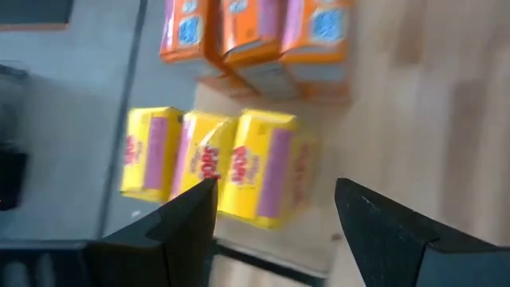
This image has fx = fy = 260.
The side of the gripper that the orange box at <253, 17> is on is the left.
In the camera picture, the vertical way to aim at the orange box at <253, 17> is up.
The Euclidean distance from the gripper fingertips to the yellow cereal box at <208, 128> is 3 inches.
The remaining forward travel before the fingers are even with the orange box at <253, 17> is 4 inches.
